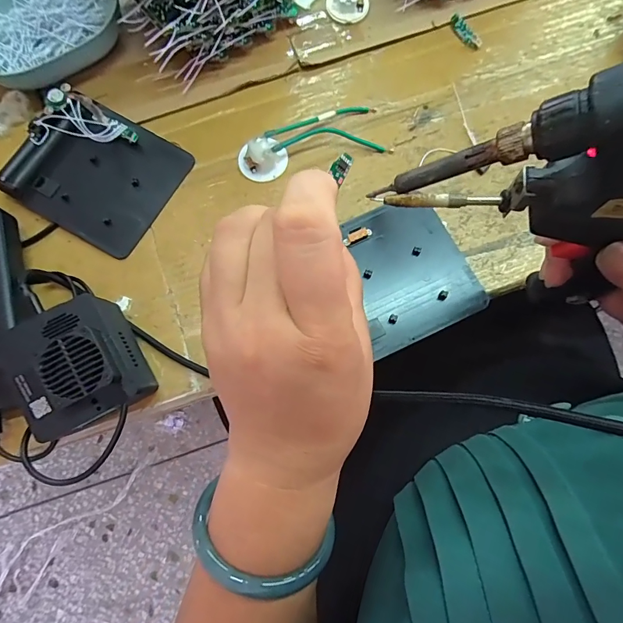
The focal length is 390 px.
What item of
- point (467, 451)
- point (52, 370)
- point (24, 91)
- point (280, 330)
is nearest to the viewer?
point (280, 330)

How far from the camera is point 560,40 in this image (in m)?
0.382

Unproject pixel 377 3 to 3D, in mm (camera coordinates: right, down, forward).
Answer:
(62, -291, 388)

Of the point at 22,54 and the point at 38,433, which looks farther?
the point at 22,54

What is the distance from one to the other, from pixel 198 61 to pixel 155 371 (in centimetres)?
27.5

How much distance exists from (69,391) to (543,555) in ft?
0.835

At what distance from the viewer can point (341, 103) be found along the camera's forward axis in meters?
0.366

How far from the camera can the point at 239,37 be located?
0.359 m

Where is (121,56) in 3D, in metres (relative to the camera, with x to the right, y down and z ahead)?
(-0.176, -0.235, 0.366)

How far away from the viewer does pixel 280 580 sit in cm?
17.0

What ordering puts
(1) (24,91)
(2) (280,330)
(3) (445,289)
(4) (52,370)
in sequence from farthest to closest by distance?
(1) (24,91) > (3) (445,289) > (4) (52,370) > (2) (280,330)

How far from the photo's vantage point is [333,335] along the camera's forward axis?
128mm

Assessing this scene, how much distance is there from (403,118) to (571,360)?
251 millimetres

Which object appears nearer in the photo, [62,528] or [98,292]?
[98,292]

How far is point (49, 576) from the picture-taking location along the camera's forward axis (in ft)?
2.899

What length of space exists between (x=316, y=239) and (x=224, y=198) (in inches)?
9.64

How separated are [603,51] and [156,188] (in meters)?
0.422

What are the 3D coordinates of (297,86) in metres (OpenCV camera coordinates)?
(-0.014, -0.206, 0.369)

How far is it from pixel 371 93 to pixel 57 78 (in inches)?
11.14

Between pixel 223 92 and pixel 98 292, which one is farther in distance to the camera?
pixel 223 92

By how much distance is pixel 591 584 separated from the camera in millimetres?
138

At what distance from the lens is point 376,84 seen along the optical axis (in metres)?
0.370

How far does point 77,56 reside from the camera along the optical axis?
0.348m
